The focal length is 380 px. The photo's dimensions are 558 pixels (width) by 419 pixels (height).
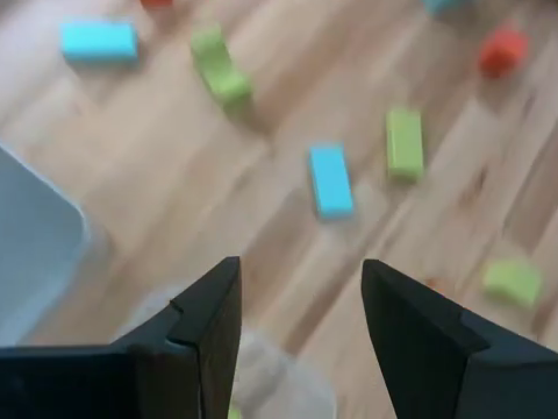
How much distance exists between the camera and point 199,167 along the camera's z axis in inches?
13.07

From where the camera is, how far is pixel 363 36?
1.255 feet

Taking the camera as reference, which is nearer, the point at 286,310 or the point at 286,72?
the point at 286,310

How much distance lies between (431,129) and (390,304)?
328 millimetres

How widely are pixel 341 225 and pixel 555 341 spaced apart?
9.08 inches

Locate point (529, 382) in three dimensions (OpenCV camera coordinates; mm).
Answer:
(32, 22, 47)

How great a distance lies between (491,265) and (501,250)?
2.0cm

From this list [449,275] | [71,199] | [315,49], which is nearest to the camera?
[71,199]

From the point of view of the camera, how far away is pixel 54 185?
1.017 feet

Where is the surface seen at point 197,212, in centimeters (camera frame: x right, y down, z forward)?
(-7.1, 0.3, 32.4)

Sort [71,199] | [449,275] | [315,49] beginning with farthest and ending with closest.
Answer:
[315,49], [449,275], [71,199]

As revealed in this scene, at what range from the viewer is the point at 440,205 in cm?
35.8

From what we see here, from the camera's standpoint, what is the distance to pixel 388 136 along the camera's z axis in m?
0.35

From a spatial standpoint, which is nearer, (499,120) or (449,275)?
(449,275)

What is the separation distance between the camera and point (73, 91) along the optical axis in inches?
12.93

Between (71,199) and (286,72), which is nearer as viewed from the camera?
(71,199)

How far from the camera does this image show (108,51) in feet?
1.06

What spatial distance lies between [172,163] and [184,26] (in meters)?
0.14

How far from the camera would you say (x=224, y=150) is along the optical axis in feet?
1.11

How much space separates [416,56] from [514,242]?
0.689 ft

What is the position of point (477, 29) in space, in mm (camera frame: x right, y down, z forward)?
(215, -195, 406)

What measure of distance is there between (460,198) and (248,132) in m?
0.21

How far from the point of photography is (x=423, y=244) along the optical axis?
1.143ft
